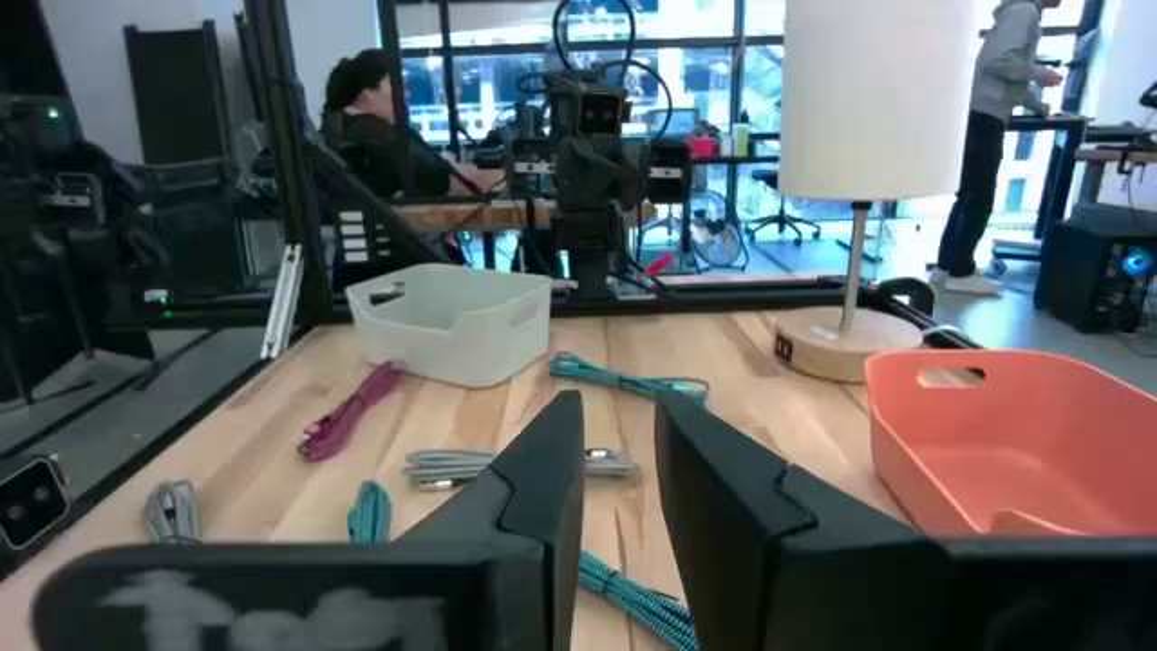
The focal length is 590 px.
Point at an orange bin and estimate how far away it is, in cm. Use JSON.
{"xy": [1015, 434], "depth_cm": 41.4}
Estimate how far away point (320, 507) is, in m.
0.399
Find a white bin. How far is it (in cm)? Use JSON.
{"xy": [463, 328], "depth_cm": 54.9}
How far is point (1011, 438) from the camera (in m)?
0.417
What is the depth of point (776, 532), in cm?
6.3
